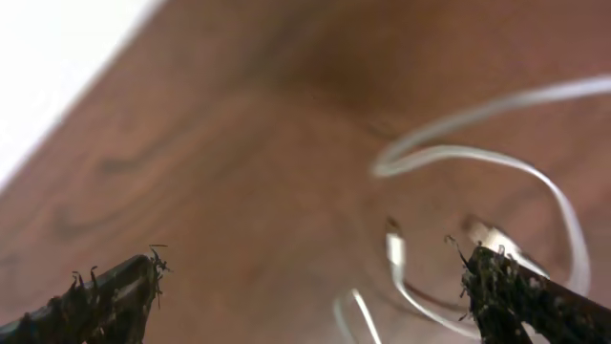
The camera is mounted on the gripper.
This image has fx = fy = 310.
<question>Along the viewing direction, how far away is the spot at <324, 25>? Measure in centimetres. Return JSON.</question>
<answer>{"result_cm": 22.6}</answer>
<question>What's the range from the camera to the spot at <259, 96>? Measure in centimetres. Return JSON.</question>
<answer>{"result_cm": 23.7}</answer>
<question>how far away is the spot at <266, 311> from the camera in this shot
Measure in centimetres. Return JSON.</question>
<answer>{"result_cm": 23.0}</answer>
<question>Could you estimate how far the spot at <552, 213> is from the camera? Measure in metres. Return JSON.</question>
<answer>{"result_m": 0.188}</answer>
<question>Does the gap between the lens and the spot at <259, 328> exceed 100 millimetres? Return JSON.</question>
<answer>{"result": true}</answer>
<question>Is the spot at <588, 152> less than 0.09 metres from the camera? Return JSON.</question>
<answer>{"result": false}</answer>
